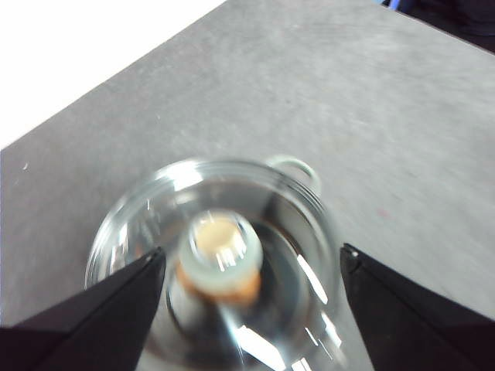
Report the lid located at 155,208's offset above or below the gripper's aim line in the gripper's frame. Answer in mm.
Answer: In gripper coordinates, the vertical correction needed to align with the lid located at 155,208 is 76 mm down.
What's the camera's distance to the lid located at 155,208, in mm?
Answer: It's roughly 362 mm from the lens.
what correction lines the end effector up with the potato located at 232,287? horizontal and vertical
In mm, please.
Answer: Move 17 mm left and 110 mm down to align with the potato located at 232,287.
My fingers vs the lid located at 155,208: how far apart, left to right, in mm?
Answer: Probably 101 mm left.
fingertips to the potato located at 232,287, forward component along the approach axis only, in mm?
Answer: Around 129 mm to go.
